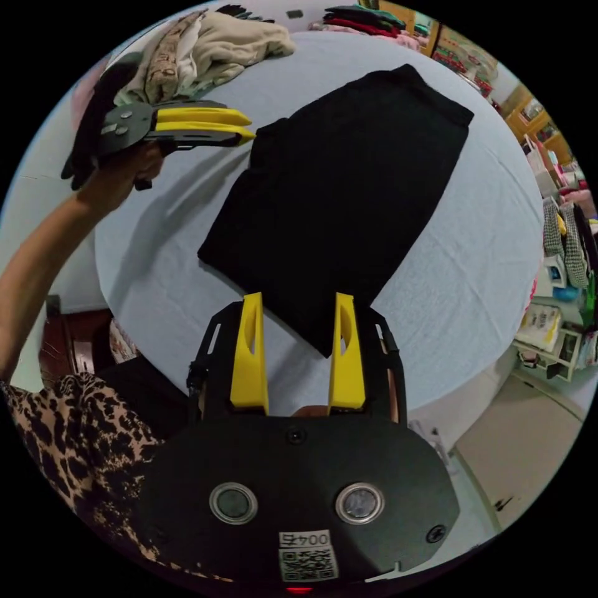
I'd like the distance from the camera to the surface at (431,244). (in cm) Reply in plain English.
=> Roughly 19 cm.
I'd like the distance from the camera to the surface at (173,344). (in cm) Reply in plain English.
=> Roughly 26 cm.
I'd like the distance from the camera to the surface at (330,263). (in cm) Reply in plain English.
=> Roughly 20 cm.
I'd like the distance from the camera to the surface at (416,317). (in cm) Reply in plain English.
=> Roughly 20 cm.
